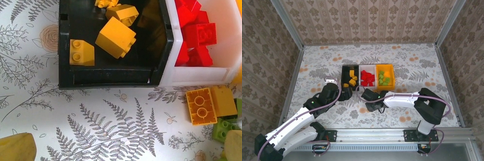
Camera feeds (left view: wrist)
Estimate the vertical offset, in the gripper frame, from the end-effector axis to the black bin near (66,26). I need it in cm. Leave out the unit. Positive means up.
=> 3.3
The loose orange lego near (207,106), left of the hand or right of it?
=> right
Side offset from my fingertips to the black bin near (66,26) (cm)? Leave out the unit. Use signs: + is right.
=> -5.6
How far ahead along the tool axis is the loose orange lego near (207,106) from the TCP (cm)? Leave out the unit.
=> 14.4
